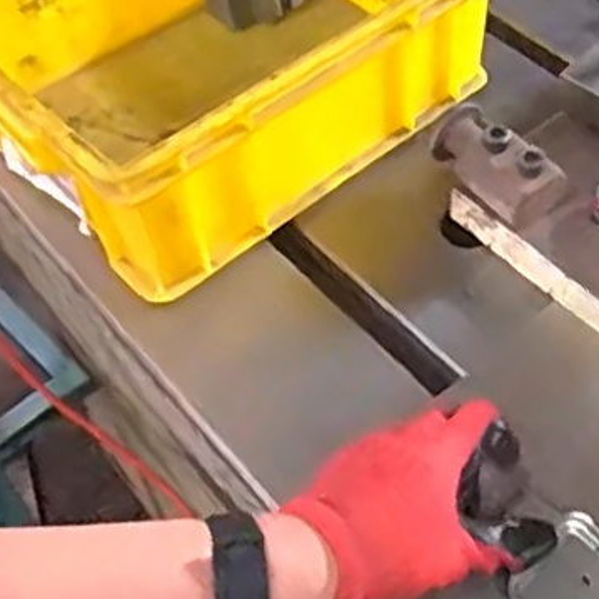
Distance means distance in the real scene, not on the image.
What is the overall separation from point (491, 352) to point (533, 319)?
1.50 inches

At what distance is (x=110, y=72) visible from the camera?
0.818 meters

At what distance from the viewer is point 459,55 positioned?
732 mm

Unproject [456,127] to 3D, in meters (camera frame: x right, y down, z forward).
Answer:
(0.111, -0.122, 0.650)

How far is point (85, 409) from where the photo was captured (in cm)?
115.9

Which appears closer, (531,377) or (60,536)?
(60,536)

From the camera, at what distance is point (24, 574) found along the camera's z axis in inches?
15.13

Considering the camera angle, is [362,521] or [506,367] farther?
[506,367]

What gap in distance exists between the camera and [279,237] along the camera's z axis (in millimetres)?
664

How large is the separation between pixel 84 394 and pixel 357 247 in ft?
1.943

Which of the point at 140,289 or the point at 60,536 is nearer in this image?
the point at 60,536

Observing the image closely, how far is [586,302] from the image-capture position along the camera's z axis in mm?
595

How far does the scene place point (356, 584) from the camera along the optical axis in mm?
429

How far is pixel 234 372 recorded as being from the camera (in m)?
0.650

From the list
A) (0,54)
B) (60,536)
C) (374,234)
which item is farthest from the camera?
(0,54)

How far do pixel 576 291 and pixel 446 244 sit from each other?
0.102 metres

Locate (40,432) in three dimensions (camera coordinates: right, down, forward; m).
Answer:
(-0.299, 0.154, 1.143)

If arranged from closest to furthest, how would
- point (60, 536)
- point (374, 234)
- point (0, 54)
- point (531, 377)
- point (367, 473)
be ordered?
point (60, 536) → point (367, 473) → point (531, 377) → point (374, 234) → point (0, 54)

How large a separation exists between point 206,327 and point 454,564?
0.914 ft

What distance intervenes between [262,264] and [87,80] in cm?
26.9

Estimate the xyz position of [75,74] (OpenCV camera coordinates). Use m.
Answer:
(-0.189, -0.193, 0.815)

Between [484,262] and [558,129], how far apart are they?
126 millimetres

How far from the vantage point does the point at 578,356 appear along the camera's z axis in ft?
1.980
